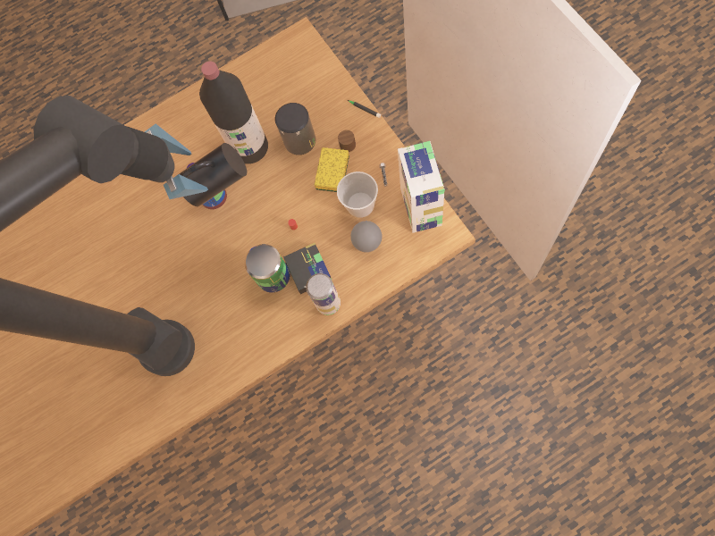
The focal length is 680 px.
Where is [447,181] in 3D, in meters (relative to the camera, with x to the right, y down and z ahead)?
(0.317, -0.304, 2.388)

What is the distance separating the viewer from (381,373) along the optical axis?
220.2cm

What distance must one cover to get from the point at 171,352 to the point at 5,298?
1.619ft

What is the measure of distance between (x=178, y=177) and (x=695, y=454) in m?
1.769

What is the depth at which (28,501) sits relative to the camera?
1.363 meters

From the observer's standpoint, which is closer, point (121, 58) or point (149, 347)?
point (149, 347)

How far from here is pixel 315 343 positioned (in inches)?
55.80

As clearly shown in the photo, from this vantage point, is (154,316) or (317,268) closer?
(154,316)

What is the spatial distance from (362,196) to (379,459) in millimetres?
985

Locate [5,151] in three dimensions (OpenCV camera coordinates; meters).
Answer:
(-1.351, -0.448, 2.598)

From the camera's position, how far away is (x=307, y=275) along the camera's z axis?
1.425 meters

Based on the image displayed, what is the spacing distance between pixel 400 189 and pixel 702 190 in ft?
4.397

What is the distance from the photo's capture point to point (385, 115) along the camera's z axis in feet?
8.174

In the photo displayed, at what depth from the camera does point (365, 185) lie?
1.467m

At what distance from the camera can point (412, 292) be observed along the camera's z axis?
7.468ft

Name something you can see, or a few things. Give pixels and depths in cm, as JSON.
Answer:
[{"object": "can", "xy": [323, 294], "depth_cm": 129.8}, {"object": "cup", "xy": [357, 193], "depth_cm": 149.8}, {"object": "ball", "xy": [365, 236], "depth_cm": 140.0}]

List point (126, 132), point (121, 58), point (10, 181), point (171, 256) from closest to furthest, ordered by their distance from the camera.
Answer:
1. point (10, 181)
2. point (126, 132)
3. point (171, 256)
4. point (121, 58)

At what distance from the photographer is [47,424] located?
4.618ft
